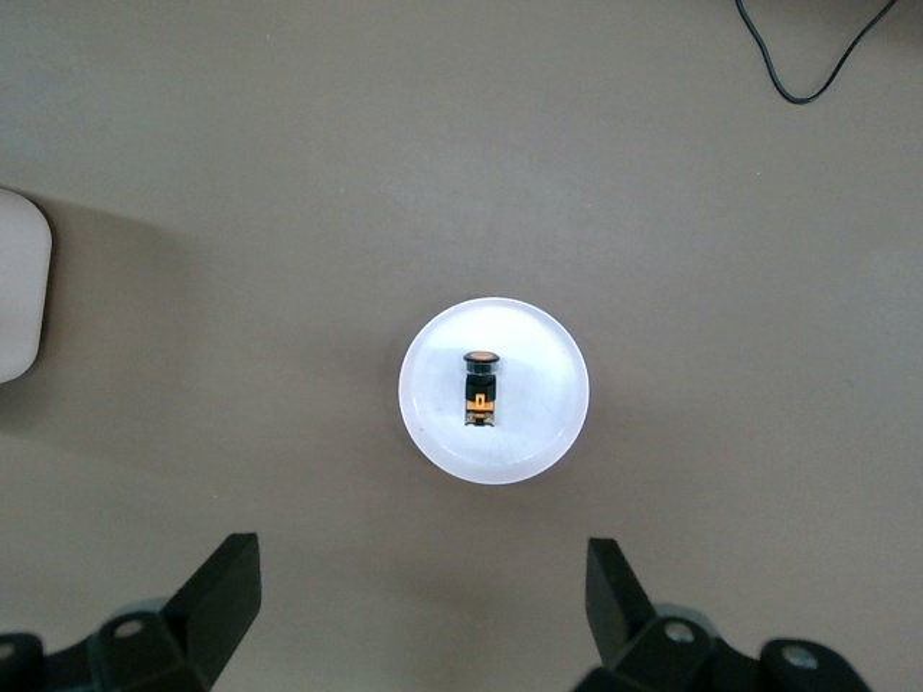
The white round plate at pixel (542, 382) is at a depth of 553 mm.
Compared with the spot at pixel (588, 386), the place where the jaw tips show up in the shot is lower.
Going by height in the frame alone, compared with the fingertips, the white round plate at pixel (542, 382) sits higher.
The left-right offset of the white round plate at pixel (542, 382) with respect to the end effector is 92 mm right.
